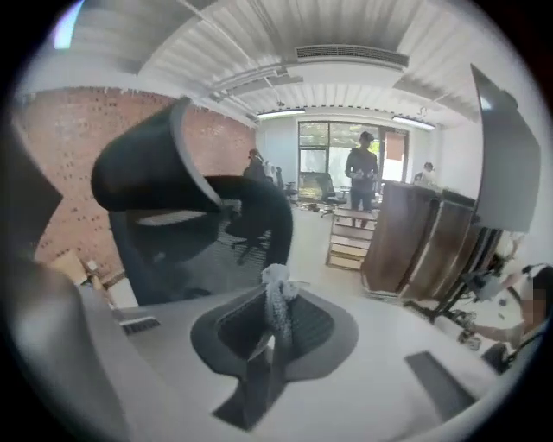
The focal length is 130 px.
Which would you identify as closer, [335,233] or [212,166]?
[335,233]

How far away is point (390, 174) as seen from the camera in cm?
264.7

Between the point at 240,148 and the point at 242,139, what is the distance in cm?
28.1

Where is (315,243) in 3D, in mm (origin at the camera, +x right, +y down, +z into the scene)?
(535, 322, 1825)

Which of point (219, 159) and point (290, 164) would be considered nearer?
point (219, 159)

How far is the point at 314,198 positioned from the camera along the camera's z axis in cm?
359.9

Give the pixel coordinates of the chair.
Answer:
(173, 190)

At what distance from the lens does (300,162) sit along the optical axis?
3.446 m

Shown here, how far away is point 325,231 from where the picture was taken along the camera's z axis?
212.2cm

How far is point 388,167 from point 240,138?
3869mm

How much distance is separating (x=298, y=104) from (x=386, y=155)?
8.429 feet

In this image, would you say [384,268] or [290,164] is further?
[290,164]

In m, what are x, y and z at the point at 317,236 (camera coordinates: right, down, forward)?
(0.616, 0.243, 2.009)

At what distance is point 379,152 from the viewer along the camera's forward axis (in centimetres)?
261.1

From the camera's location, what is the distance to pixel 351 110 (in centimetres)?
232.1

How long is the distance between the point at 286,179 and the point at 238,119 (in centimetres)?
200.8

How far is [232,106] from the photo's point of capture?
2291 millimetres

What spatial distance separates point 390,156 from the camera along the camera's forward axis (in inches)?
99.66

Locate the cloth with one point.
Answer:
(276, 293)
